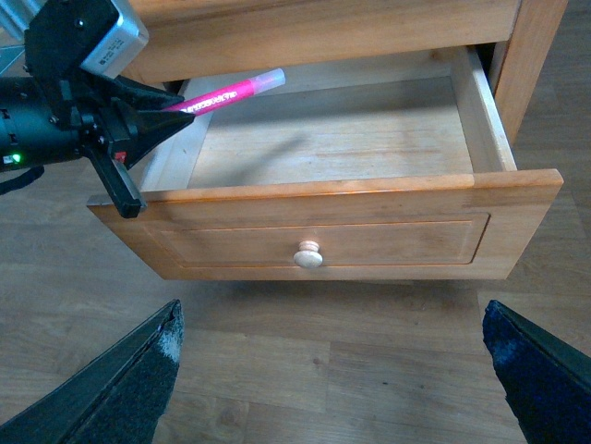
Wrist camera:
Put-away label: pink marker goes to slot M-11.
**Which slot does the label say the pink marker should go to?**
The label says it should go to slot M-11.

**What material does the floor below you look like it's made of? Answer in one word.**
Wood

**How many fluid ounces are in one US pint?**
16 fluid ounces

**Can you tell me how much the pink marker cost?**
I can't tell from the image.

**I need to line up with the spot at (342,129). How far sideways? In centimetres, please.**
right by 4.9

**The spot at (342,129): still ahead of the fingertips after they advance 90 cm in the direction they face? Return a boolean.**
false

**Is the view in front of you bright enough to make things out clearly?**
Yes, the scene is well lit and easy to see.

